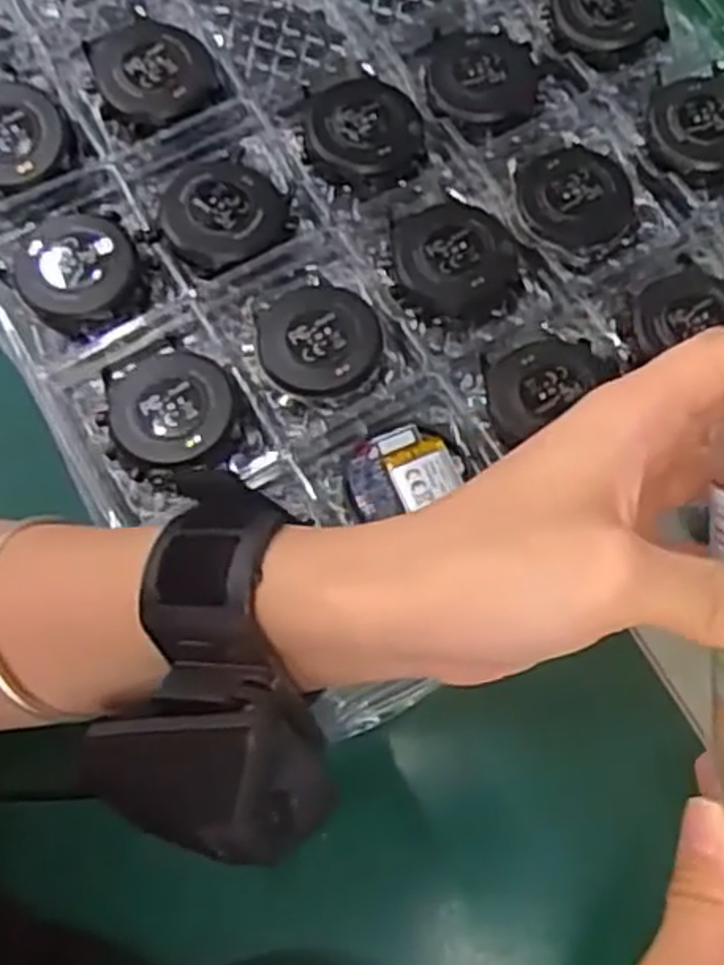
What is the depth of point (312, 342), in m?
0.325
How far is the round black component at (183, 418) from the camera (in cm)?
31.9
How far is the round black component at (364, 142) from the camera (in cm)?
36.1
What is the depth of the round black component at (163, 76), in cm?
37.3
